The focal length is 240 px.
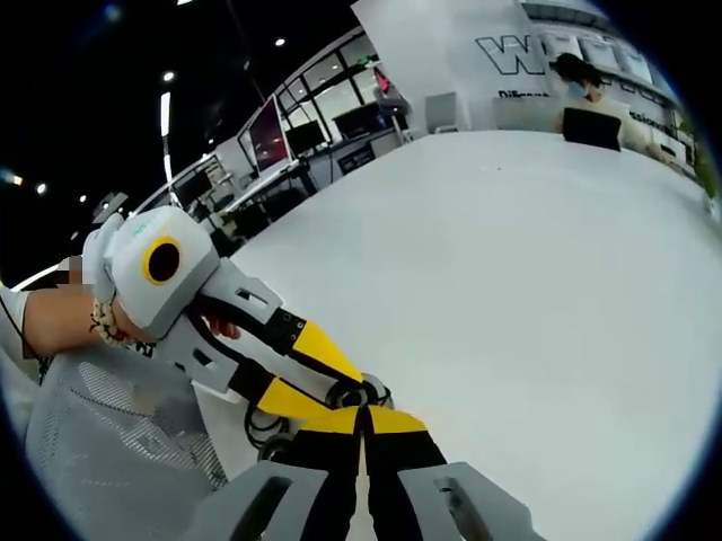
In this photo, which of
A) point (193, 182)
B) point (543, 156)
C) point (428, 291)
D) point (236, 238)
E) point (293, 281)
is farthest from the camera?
point (236, 238)

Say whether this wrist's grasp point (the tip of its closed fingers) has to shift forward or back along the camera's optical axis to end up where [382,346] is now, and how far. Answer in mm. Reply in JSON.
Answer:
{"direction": "forward", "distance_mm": 57}

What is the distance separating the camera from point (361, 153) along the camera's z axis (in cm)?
202.4

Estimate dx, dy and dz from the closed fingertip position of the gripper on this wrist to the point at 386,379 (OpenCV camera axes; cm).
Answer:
(1.2, 0.2, 3.4)

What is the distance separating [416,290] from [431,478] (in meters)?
0.18

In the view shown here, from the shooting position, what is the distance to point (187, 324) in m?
0.12

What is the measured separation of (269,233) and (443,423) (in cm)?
54.4

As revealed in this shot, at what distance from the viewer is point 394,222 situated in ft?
1.09

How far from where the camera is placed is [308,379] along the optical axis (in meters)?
0.18

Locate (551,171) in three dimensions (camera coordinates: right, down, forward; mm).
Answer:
(353, -219, 305)

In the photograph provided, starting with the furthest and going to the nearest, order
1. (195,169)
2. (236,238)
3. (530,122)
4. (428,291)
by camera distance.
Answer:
(195,169) → (236,238) → (530,122) → (428,291)

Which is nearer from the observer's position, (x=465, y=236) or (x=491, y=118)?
(x=465, y=236)

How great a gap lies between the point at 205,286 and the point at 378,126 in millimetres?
2742

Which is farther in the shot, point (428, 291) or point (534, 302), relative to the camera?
point (428, 291)

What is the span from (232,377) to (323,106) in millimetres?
4374

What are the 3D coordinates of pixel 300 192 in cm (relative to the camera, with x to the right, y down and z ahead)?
(-65.4, -100.5, 229.3)

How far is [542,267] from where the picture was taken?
0.570 feet

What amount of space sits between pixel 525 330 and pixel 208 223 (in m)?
4.10

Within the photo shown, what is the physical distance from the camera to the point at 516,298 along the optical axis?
16.5 cm

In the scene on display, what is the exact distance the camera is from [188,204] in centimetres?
268.7

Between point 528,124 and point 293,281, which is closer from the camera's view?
point 293,281

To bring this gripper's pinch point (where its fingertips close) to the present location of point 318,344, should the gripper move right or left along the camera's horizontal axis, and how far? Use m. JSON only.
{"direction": "left", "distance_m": 0.031}

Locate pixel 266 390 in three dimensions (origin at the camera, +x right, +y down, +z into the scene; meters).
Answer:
(-0.056, 0.059, 0.121)

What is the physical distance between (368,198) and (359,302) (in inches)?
11.65

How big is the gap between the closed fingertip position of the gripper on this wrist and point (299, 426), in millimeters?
70

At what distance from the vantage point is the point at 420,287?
0.708ft

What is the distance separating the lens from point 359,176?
651 millimetres
